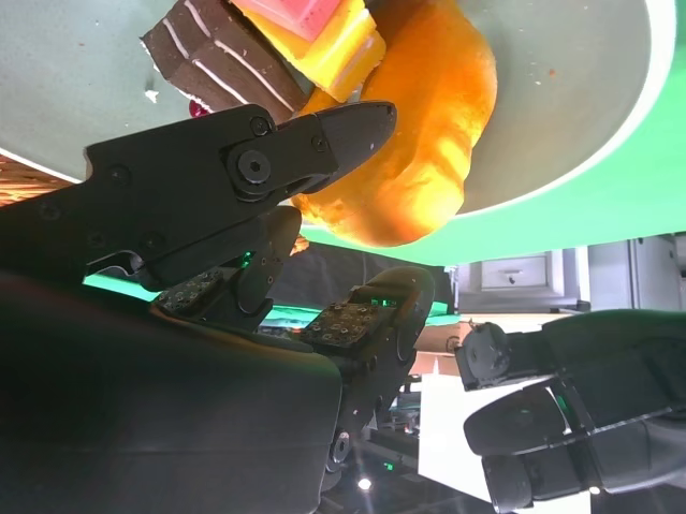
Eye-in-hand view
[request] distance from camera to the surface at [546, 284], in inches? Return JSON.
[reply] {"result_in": 78.4}
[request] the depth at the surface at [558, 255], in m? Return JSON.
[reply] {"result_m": 1.970}
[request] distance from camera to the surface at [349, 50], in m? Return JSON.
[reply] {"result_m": 0.132}
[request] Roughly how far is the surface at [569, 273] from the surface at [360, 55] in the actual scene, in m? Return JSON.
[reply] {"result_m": 2.078}
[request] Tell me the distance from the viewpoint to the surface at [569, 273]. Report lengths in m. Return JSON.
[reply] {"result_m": 1.922}
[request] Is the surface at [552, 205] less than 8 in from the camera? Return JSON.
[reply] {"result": false}
